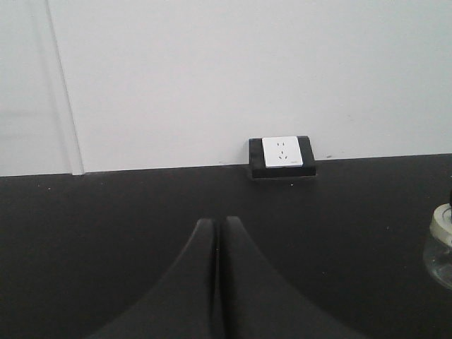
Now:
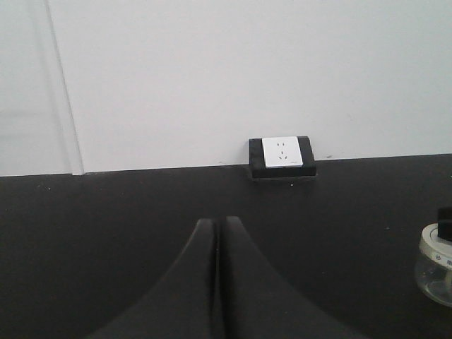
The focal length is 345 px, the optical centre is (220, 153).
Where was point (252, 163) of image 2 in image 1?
[252, 163]
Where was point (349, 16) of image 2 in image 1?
[349, 16]
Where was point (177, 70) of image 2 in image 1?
[177, 70]
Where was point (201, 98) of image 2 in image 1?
[201, 98]
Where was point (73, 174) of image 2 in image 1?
[73, 174]
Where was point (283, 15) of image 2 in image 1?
[283, 14]
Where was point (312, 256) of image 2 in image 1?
[312, 255]
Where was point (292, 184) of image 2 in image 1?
[292, 184]
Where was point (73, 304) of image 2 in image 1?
[73, 303]
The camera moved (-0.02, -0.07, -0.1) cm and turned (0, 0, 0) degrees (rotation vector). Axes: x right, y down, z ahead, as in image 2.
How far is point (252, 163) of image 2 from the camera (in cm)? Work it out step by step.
In image 1: (252, 163)
Lens distortion: small
Corrected for the turn = (252, 163) rotated by (0, 0, 0) degrees = (252, 163)
Parallax in x = 252 - 252 = 0 px, too small to triangulate
Depth by eye: about 80.6 cm
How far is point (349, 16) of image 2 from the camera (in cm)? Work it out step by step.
In image 1: (349, 16)
Lens distortion: small
Corrected for the turn = (349, 16) rotated by (0, 0, 0) degrees = (349, 16)
Parallax in x = 349 - 349 = 0 px, too small to triangulate
Depth by eye: about 75.4 cm
